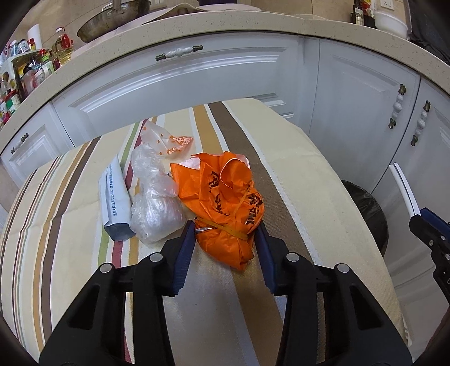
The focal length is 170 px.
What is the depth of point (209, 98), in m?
0.46
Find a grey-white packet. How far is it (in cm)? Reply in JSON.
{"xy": [115, 203], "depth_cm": 14.5}
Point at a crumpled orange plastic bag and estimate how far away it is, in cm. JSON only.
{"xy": [225, 203], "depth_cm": 11.1}
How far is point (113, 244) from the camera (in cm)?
13.7
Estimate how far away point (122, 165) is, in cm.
22.2
